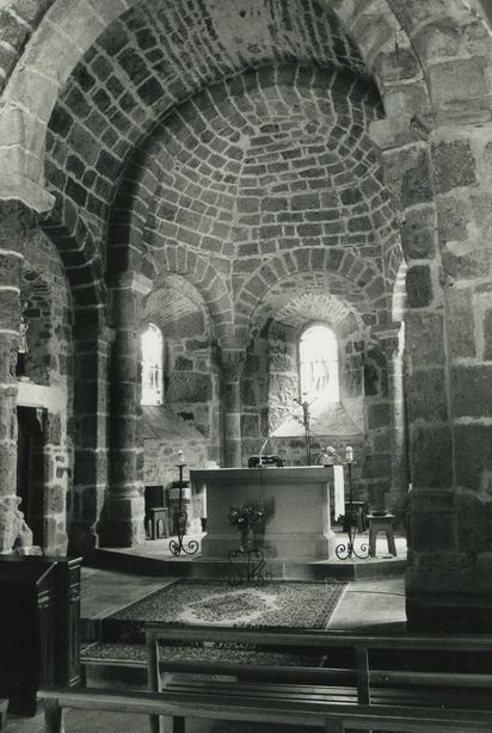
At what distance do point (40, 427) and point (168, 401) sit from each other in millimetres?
3503

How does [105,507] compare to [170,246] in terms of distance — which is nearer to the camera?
[105,507]

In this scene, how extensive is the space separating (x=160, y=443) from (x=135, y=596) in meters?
4.44

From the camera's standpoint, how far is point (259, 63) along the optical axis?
882 cm

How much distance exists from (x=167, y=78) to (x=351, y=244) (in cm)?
423

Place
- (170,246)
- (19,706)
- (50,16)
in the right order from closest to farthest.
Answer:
(19,706), (50,16), (170,246)

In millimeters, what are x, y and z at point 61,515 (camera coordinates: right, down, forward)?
(-2301, 1853, 8719)

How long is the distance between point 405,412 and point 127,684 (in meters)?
7.61

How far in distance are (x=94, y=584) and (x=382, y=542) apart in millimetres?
4099

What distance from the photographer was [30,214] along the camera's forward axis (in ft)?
18.4

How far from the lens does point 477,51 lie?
173 inches

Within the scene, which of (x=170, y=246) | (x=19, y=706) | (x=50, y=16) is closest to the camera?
(x=19, y=706)

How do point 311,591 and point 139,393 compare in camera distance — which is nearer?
point 311,591

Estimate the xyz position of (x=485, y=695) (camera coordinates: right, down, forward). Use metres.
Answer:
(1.09, 1.49, 3.22)

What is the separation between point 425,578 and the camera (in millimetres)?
4238

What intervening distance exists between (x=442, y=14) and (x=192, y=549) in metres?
6.43

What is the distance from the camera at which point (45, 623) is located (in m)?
4.13

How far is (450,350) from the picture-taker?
169 inches

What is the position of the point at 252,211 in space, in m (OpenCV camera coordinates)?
(0.11, -2.60, 11.75)

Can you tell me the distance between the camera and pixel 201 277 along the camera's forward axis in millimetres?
11457

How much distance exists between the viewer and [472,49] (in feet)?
14.4

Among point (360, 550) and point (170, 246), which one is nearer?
point (360, 550)

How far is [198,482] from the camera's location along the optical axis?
7989mm
